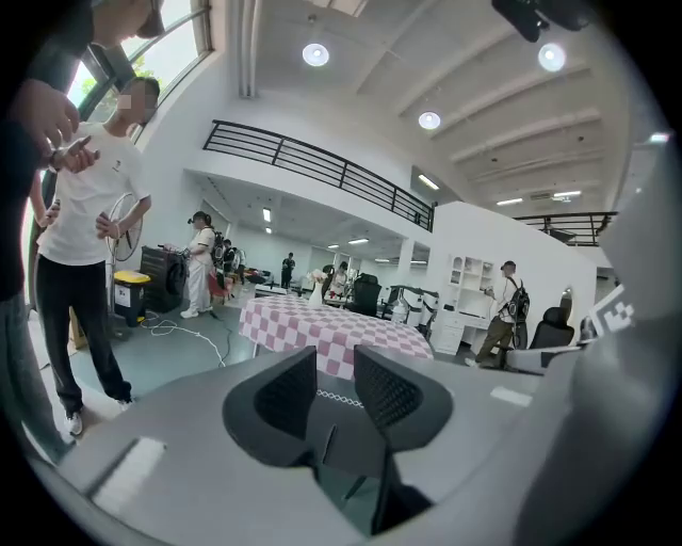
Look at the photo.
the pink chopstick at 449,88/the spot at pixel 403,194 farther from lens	no pink chopstick visible
